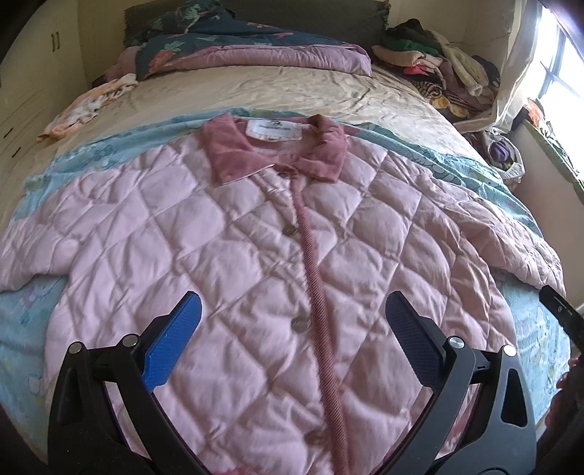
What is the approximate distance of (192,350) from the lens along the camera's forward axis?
15.0 cm

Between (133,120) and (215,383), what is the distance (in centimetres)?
63.8

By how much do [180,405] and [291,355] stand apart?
0.10 meters

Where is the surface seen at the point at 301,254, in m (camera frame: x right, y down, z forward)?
(0.009, 0.021, 0.218)

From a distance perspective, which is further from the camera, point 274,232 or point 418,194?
point 418,194

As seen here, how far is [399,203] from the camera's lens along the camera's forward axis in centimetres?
27.1

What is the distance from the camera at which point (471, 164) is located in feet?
1.52

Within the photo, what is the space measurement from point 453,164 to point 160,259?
1.937ft

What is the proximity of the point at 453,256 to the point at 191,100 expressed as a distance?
70.1 cm

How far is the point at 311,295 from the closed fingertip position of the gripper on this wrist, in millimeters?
67

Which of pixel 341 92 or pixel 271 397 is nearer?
pixel 271 397

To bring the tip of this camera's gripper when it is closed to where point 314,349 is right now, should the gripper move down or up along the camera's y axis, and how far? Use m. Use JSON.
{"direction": "down", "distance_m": 0.059}

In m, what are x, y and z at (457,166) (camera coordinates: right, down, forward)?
(0.397, -0.161, 0.419)

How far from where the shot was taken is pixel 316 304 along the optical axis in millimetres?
188

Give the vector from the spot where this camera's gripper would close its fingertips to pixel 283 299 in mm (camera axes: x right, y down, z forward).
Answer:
(-8, 23, 58)

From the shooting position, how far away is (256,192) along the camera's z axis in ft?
0.86

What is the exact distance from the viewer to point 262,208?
0.816ft

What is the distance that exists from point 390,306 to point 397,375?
106 millimetres

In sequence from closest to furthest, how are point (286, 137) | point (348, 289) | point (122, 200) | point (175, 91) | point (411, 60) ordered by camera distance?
point (348, 289) → point (122, 200) → point (286, 137) → point (175, 91) → point (411, 60)

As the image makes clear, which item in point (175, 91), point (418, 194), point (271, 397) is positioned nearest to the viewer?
point (271, 397)

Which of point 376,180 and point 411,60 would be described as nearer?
point 376,180

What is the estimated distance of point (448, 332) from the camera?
0.560ft

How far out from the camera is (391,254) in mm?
224

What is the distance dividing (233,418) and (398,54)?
1805 millimetres

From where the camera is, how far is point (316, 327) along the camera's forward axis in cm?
17.6

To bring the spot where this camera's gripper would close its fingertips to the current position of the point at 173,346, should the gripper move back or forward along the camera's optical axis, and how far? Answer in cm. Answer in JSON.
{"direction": "back", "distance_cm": 5.7}

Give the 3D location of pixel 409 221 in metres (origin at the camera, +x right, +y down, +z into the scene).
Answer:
(0.145, -0.015, 0.252)
